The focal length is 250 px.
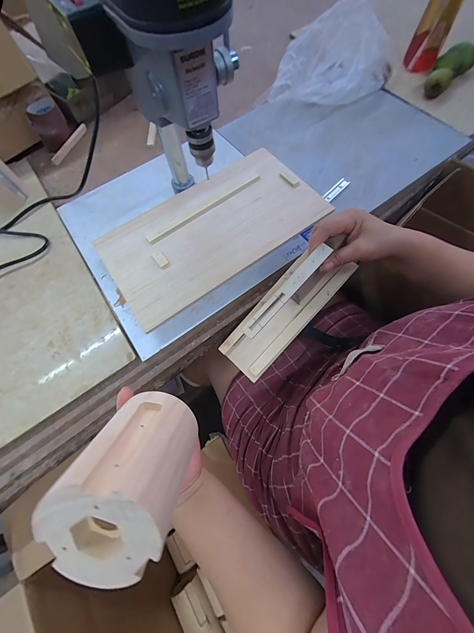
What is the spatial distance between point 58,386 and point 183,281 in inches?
9.63

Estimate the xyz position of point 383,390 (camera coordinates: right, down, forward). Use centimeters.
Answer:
(11.7, 5.9, 20.3)

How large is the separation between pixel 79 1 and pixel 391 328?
432 mm

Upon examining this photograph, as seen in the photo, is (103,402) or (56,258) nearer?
(103,402)

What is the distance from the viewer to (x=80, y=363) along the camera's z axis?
0.403m

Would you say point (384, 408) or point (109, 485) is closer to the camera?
point (109, 485)

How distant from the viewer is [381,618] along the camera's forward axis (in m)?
0.131

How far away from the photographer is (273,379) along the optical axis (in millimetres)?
502

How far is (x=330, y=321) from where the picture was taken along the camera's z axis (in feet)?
1.755

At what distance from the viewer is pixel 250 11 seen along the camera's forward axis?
2.548ft

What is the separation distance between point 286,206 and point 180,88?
0.255 metres

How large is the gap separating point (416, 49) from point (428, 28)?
0.117ft

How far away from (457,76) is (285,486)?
89.7 centimetres

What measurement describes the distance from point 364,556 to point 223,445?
395mm

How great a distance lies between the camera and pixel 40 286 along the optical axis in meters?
0.456

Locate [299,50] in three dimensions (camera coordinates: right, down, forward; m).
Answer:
(0.132, -0.557, 0.509)

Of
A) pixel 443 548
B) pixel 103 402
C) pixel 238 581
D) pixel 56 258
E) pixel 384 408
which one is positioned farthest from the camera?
pixel 56 258

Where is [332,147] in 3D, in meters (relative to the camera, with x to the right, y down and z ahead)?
(0.212, -0.374, 0.545)

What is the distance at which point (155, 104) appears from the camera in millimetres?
277

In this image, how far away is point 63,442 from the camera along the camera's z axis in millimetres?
387

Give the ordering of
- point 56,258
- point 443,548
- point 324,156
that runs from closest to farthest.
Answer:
point 443,548
point 56,258
point 324,156

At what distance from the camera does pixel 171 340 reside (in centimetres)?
41.4

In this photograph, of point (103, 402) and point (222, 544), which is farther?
point (103, 402)
